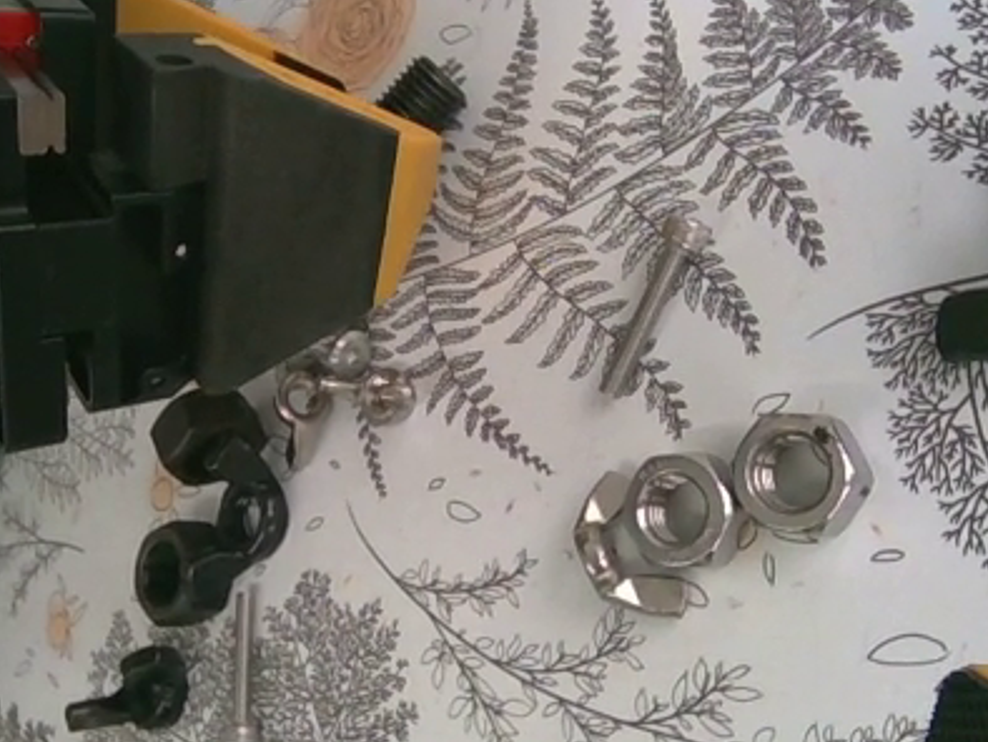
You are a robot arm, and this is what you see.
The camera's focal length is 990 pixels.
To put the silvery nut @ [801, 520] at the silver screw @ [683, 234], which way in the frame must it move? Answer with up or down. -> up
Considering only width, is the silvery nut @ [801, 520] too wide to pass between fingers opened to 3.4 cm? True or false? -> false
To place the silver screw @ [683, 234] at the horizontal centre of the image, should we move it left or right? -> left
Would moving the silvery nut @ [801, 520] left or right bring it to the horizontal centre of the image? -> left
